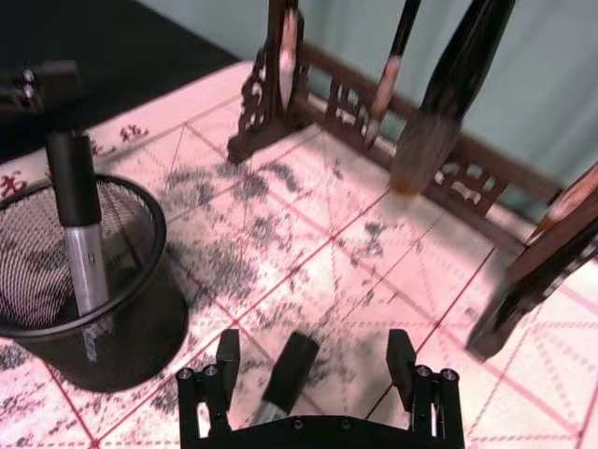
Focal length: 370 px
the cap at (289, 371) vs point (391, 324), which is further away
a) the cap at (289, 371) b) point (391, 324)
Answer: b)
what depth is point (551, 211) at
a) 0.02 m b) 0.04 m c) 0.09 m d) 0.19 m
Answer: d)
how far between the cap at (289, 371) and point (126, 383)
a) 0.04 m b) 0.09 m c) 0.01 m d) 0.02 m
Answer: b)
